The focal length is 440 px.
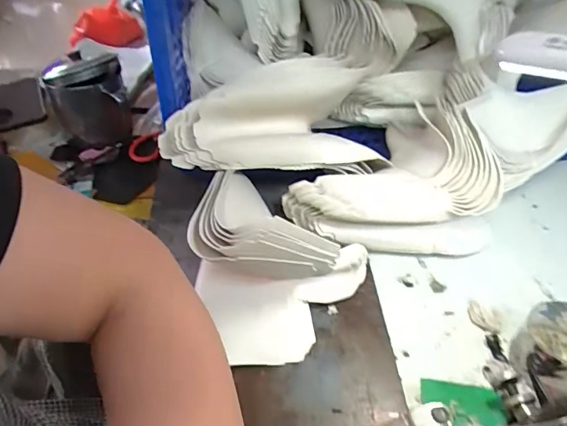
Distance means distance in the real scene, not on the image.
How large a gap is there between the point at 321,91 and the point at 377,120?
17.5 cm

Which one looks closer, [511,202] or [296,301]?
[296,301]

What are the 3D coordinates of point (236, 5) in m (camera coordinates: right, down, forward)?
(-0.067, -0.296, 0.626)

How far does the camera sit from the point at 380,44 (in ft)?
1.76

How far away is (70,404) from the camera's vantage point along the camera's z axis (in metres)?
0.42

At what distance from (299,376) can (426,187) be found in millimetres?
214

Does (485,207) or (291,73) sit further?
(291,73)

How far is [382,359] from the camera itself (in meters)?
0.41

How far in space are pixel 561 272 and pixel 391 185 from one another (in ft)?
0.74

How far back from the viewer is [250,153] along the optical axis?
46.8cm

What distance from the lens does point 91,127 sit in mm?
711

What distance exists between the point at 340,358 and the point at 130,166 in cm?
47.0

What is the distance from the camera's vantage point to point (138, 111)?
2.660 feet

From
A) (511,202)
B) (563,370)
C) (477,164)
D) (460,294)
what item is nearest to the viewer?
(563,370)

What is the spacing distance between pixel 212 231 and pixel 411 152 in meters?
0.26

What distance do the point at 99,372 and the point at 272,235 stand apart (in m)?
0.16

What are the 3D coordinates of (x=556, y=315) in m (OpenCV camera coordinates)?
(0.251, 0.095, 0.403)

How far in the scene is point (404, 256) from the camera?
0.49 meters

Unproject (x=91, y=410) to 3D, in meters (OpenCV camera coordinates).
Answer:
(-0.187, 0.192, 0.425)

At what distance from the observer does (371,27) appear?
534 mm

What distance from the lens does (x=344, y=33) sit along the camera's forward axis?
54.7 cm

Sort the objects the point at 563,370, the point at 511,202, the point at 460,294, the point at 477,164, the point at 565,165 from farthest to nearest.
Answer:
the point at 565,165, the point at 511,202, the point at 460,294, the point at 477,164, the point at 563,370
